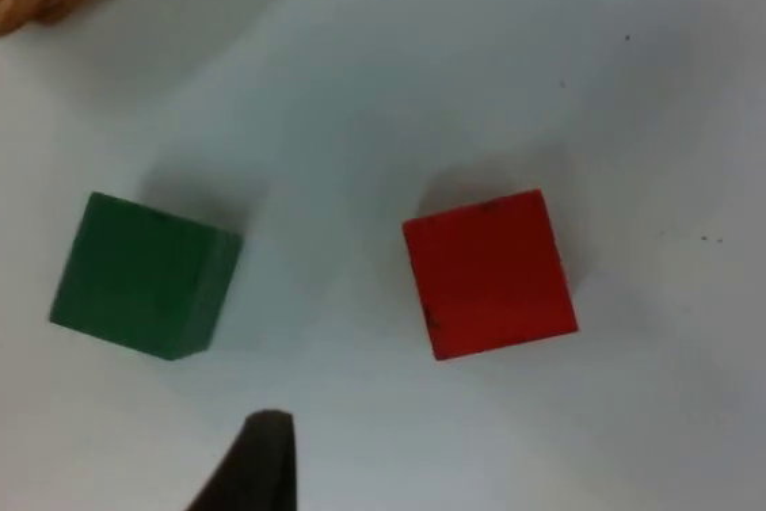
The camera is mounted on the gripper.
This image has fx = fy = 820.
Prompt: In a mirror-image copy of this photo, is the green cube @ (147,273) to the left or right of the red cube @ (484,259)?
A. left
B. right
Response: B

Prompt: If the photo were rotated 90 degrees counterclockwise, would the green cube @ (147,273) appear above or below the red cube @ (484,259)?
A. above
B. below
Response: B

